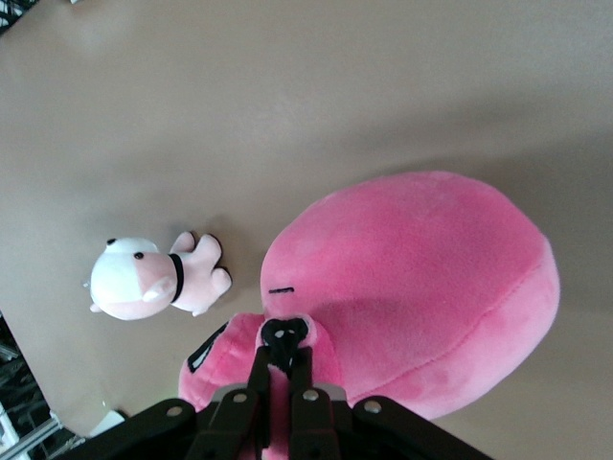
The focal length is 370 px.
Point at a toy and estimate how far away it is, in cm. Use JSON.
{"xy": [137, 280], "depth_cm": 46.5}
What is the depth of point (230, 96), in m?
0.46
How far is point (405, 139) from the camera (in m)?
0.37
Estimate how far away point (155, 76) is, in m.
0.52
